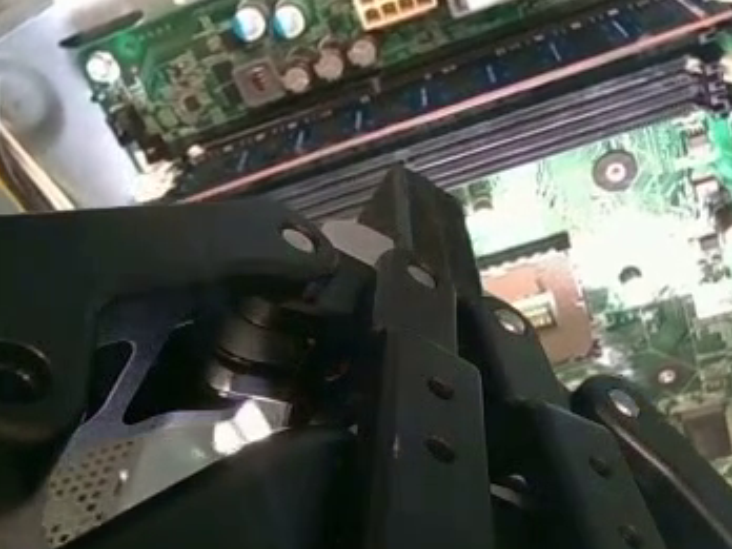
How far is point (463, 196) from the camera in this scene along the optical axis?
0.755ft

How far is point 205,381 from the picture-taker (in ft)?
0.351

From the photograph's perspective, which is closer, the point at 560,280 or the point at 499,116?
the point at 499,116

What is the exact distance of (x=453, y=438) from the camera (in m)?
0.085

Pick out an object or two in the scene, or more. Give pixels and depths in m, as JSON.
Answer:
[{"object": "ram", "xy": [453, 68], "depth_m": 0.197}]

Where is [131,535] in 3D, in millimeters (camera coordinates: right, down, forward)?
(-19, 21, 68)

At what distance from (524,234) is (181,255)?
151 millimetres

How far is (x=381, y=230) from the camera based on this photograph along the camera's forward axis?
143 mm

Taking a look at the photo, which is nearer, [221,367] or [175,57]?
[221,367]

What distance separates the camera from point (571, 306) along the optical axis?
0.245 meters

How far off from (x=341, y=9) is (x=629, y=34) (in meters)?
0.070

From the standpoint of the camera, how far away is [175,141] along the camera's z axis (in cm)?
22.3

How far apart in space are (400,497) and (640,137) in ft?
0.559

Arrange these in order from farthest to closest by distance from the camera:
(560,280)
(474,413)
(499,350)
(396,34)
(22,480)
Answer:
(560,280) > (396,34) > (499,350) > (474,413) > (22,480)

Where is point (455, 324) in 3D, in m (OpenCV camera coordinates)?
(0.012, 0.007, 0.113)

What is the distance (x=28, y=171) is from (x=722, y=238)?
0.650ft

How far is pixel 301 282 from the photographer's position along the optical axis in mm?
110

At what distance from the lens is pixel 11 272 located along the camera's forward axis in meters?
0.081
